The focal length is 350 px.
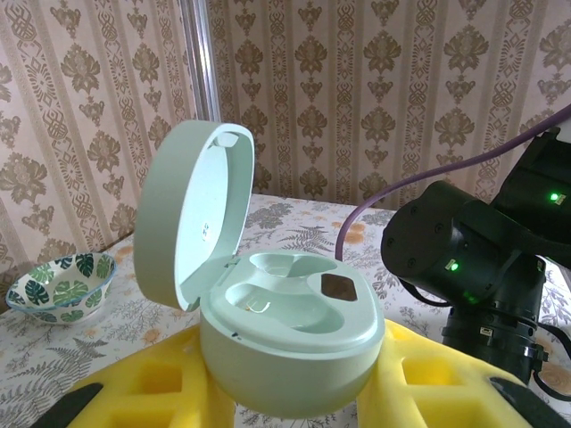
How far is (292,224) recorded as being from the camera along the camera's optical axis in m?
0.67

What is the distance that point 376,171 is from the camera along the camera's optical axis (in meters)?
0.74

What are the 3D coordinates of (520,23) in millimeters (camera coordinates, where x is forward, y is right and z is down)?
(548, 370, -305)

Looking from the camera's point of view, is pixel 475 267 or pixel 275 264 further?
pixel 475 267

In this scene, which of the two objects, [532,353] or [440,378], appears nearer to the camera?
[440,378]

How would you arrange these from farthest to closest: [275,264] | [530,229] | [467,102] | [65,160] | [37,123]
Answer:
[467,102] > [65,160] > [37,123] > [530,229] > [275,264]

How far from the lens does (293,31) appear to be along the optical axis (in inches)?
27.18

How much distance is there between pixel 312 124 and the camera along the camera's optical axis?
0.75 meters

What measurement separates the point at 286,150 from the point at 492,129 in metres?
0.41

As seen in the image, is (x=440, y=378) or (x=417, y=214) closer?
(x=440, y=378)

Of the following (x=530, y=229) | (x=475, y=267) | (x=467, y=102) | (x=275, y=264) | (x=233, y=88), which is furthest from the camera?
(x=233, y=88)

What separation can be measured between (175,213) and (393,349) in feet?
0.17

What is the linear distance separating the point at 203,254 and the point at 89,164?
0.57m

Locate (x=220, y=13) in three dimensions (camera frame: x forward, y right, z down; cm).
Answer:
(73.2, -14.4, -42.7)

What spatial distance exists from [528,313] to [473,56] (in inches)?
20.26

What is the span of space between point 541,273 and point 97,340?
0.46m

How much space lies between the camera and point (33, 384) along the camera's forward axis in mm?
362

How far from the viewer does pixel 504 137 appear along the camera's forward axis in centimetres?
61.9

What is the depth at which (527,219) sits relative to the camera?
0.803 ft

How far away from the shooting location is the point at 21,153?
48.5 centimetres

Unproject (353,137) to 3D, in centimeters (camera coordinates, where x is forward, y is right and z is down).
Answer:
(73.0, 13.7, -16.1)

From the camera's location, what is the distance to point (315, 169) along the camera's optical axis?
31.36 inches

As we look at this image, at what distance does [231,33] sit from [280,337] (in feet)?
2.64
